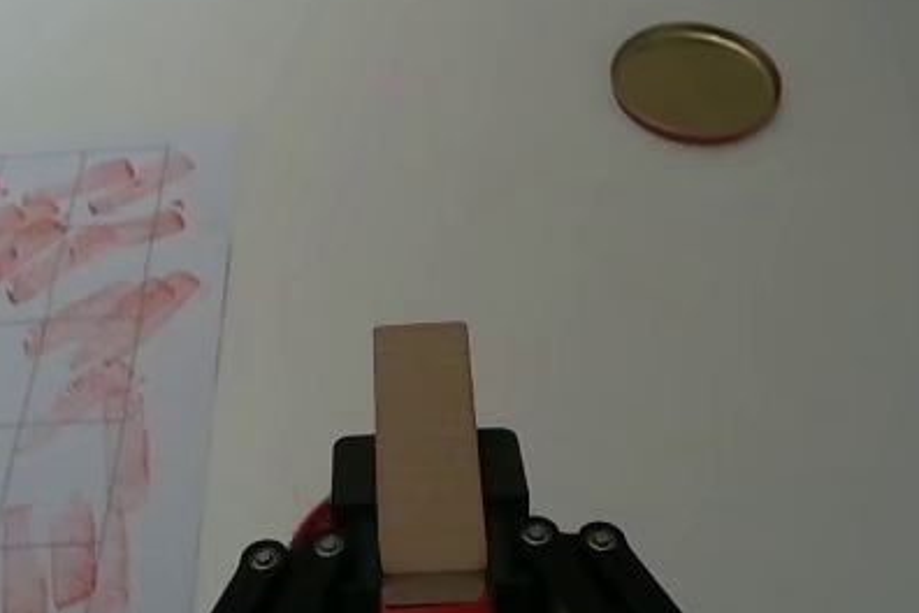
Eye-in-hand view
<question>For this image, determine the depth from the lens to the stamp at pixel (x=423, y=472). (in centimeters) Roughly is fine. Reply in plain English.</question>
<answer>The stamp at pixel (x=423, y=472) is at a depth of 16 cm.</answer>
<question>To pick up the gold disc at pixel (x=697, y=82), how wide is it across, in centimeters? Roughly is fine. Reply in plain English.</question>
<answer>The physical width of the gold disc at pixel (x=697, y=82) comes out to 7 cm.</answer>
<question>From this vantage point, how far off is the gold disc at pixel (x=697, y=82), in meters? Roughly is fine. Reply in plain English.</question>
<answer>Measured from the camera, the gold disc at pixel (x=697, y=82) is 0.37 m away.</answer>
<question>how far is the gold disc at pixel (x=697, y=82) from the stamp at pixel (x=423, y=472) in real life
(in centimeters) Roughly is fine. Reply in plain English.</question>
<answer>The Euclidean distance from the stamp at pixel (x=423, y=472) to the gold disc at pixel (x=697, y=82) measures 26 cm.</answer>
